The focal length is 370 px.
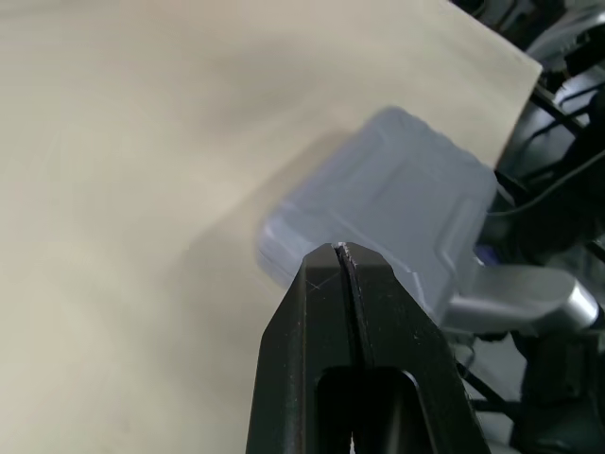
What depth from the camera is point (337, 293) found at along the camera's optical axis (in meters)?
0.069

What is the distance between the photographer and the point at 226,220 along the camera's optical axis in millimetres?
239

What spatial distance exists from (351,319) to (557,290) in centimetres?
45.6

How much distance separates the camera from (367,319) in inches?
2.47

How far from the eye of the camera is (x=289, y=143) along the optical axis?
11.49 inches

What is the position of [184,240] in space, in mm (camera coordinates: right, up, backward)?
(-71, -8, -224)

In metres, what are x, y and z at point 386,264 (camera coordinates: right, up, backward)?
(0.017, -0.008, -0.077)

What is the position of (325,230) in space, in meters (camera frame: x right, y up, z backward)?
(0.013, -0.002, -0.218)

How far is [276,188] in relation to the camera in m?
0.262

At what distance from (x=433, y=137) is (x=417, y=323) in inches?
10.74

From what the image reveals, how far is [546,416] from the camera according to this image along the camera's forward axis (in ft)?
1.089

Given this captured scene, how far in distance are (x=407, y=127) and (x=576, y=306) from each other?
28.6 centimetres

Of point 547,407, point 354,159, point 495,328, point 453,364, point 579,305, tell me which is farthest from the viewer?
point 495,328

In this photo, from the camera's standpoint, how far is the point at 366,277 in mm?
72

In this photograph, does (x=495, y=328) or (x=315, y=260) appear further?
(x=495, y=328)

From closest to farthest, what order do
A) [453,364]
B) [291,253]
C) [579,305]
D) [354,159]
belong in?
[453,364] → [291,253] → [354,159] → [579,305]

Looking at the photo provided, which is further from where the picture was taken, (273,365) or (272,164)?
(272,164)

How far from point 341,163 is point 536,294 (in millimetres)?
333

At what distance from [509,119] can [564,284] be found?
21.3 centimetres

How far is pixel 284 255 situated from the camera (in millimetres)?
221

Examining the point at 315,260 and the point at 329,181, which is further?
the point at 329,181

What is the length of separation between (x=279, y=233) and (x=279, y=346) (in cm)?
15.8

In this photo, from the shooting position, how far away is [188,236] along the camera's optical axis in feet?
0.742
